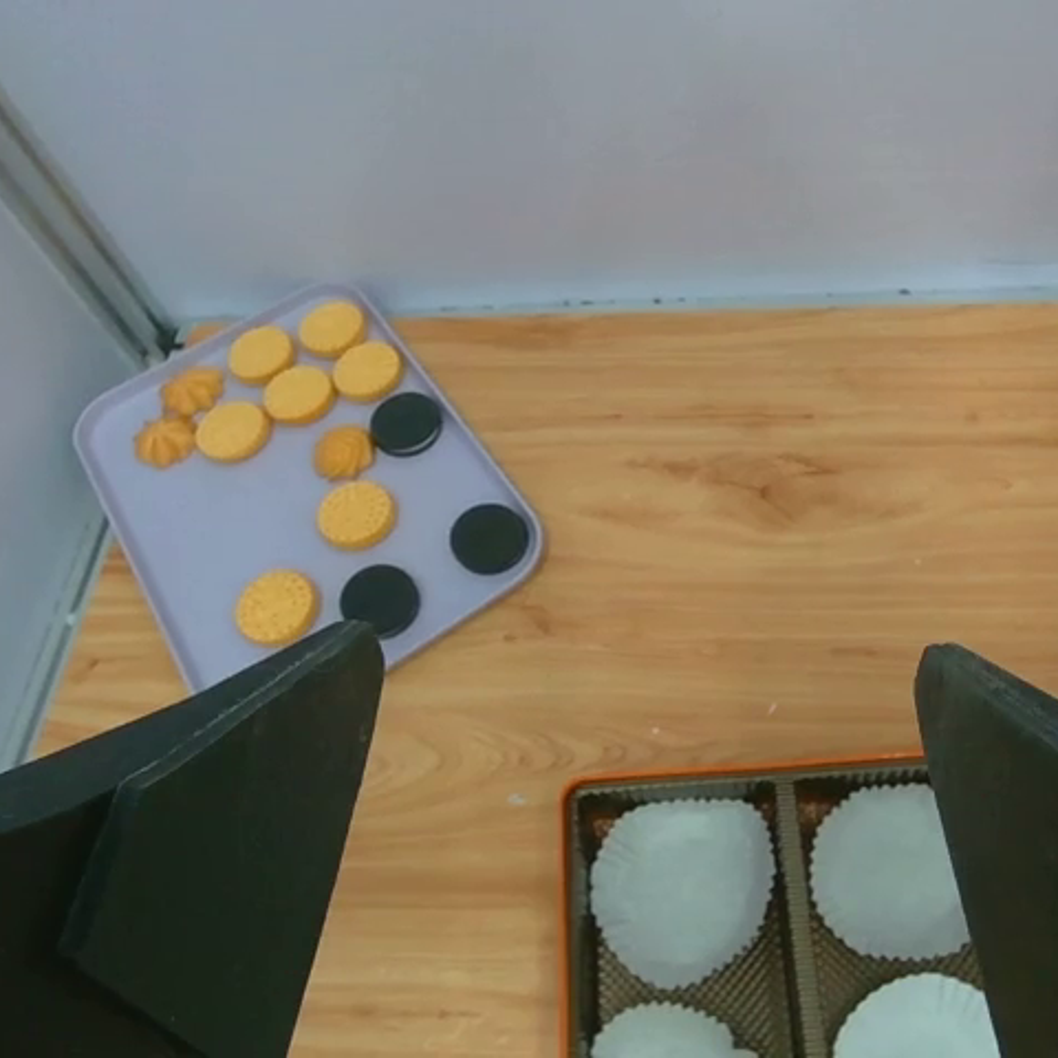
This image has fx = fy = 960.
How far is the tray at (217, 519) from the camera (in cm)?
59.7
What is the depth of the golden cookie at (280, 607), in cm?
58.5
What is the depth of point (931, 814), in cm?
45.5
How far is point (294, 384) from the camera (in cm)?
65.0
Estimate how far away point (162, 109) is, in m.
0.570
